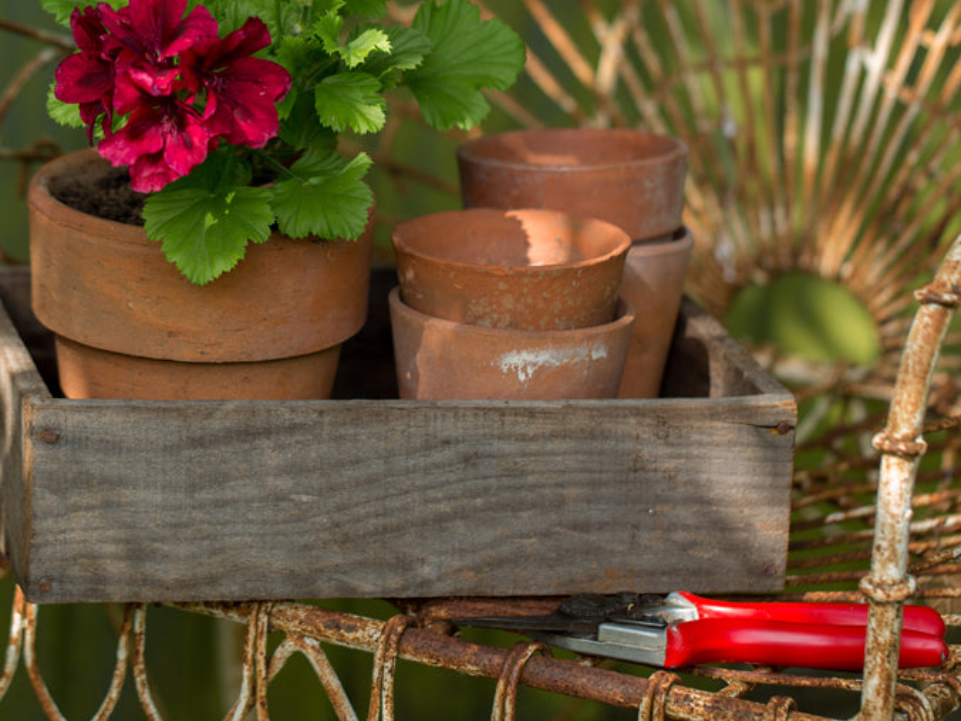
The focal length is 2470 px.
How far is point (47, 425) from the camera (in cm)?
105.5
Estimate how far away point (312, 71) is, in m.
1.065
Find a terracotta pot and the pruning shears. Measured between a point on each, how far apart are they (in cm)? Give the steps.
Terracotta pot: at (182, 317), depth ≈ 108.0 cm
Pruning shears: at (722, 630), depth ≈ 105.1 cm
Offset in the image plane ≈ 26.6 cm
Depth offset = 108.0 - 105.1 = 2.9 cm
Straight-line distance = sqrt(offset in the image plane^2 + depth offset^2) = sqrt(26.6^2 + 2.9^2) = 26.8 cm
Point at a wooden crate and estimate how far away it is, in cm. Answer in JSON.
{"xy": [368, 479], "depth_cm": 107.1}
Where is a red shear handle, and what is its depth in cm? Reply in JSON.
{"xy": [789, 643], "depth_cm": 105.6}
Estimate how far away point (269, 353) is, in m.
1.089
